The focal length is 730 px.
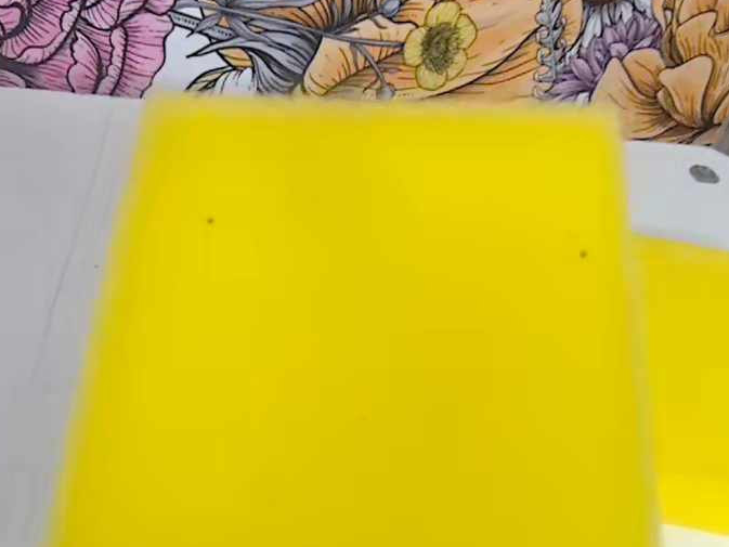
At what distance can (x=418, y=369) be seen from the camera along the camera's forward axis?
0.282 ft

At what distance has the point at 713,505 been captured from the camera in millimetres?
190

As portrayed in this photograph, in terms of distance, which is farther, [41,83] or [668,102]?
[668,102]

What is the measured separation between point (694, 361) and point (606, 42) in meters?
0.473

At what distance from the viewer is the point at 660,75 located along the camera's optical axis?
665 millimetres

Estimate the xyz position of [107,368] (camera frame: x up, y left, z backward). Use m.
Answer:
(-0.011, 0.031, -0.087)

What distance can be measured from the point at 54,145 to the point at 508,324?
9.24 inches

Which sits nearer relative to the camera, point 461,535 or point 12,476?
point 461,535

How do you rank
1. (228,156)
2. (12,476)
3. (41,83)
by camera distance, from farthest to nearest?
1. (41,83)
2. (12,476)
3. (228,156)

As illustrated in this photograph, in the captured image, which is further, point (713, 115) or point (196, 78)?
point (713, 115)

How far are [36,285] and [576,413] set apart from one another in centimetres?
19.5

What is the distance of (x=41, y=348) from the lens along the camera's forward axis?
0.704ft

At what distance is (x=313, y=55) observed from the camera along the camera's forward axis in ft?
1.779

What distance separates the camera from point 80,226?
0.250 metres

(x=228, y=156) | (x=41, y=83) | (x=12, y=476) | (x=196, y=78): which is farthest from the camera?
(x=196, y=78)

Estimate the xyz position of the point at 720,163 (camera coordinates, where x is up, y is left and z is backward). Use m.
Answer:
(0.044, -0.154, -0.321)

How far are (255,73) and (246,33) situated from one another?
1.16 inches

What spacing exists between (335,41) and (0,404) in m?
0.396

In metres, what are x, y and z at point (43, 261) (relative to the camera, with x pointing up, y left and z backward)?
(0.003, 0.104, -0.238)

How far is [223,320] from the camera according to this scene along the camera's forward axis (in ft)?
0.292

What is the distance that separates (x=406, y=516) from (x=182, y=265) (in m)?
0.040

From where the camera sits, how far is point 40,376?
0.682ft

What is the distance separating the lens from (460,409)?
8.4cm
